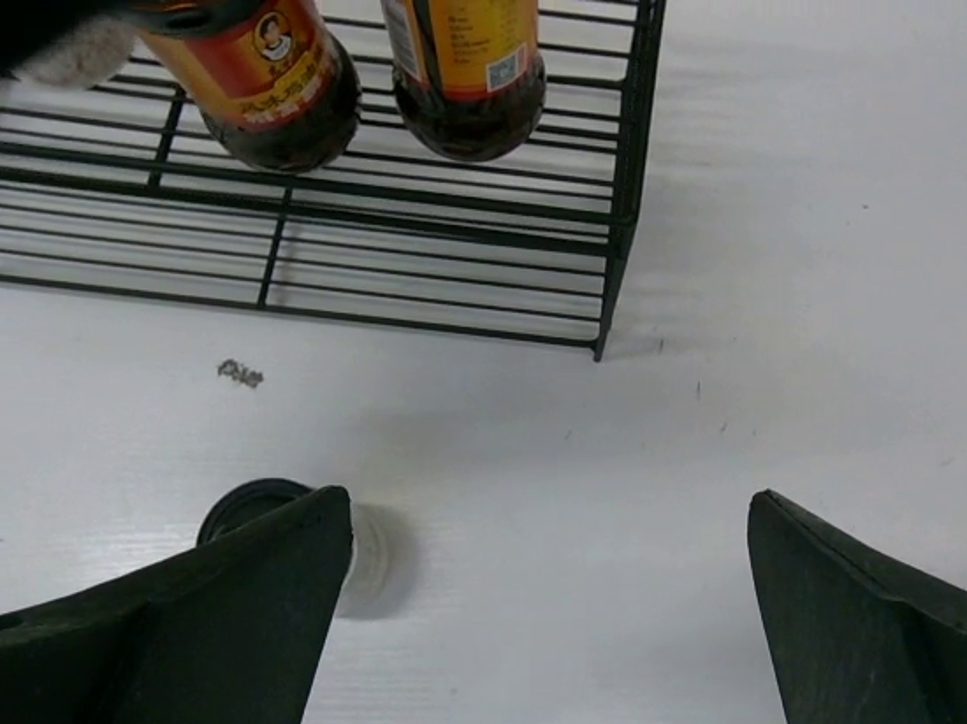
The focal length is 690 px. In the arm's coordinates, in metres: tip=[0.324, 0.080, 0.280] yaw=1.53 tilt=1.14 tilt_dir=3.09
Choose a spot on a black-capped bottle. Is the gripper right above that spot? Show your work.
Black-capped bottle: at (470, 71)
Spot straight below the gripper: (555, 569)
Offset right in the picture ≈ -0.032 m
Offset up in the picture ≈ 0.168 m
Picture right, in the arm's axes = (cos(yaw), sin(yaw)) = (cos(1.53), sin(1.53)) = (0.041, 0.999)
Picture up, in the arm's axes = (-sin(yaw), cos(yaw)) = (-0.999, 0.041)
Move = offset right * picture right + offset up * picture up = -0.032 * (0.041, 0.999) + 0.168 * (-0.999, 0.041) = (-0.169, -0.025) m
New position = tip + move = (0.324, 0.080) + (-0.169, -0.025) = (0.155, 0.055) m
Length of the move = sqrt((-0.169)^2 + (-0.025)^2) = 0.171 m
Lined up (within 0.02 m)? 0.171 >= 0.02, so no
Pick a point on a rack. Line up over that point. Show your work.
Rack: at (164, 194)
Spot straight below the gripper: (555, 569)
Offset right in the picture ≈ -0.176 m
Offset up in the picture ≈ 0.154 m
Picture right, in the arm's axes = (cos(yaw), sin(yaw)) = (cos(1.53), sin(1.53)) = (0.041, 0.999)
Picture up, in the arm's axes = (-sin(yaw), cos(yaw)) = (-0.999, 0.041)
Move = offset right * picture right + offset up * picture up = -0.176 * (0.041, 0.999) + 0.154 * (-0.999, 0.041) = (-0.161, -0.170) m
New position = tip + move = (0.324, 0.080) + (-0.161, -0.170) = (0.163, -0.090) m
Length of the move = sqrt((-0.161)^2 + (-0.170)^2) = 0.234 m
Lined up already (within 0.02 m)? 0.234 >= 0.02, so no
